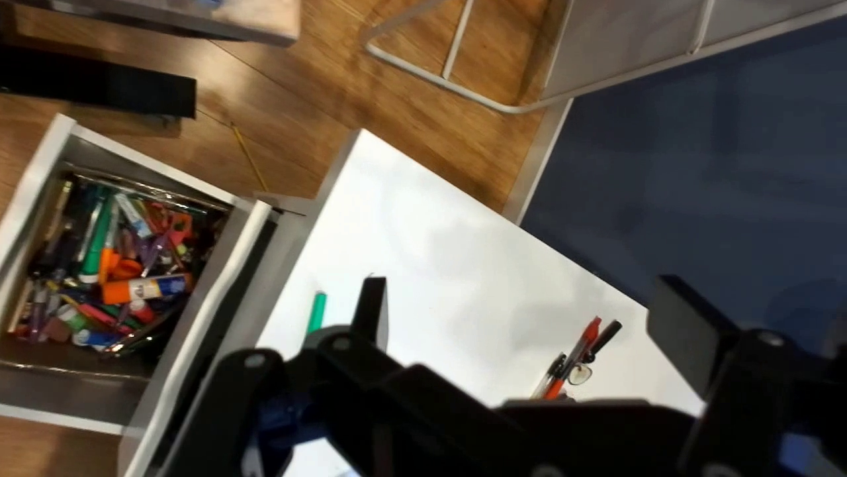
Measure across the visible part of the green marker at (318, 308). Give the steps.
True size ≈ 3.2 cm
Opposite edges: (313, 331), (322, 292)
Apparent size = sqrt((322 - 313)^2 + (331 - 292)^2) = 40 px
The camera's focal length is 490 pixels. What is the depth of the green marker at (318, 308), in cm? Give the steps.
Distance = focal length * true size / apparent size = 490 * 3.2 / 40 = 39.2 cm
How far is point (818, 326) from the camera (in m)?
0.707
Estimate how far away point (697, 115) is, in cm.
101.2
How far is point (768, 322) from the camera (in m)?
0.764
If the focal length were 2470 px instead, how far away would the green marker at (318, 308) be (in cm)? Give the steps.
Distance = focal length * true size / apparent size = 2470 * 3.2 / 40 = 197.6 cm
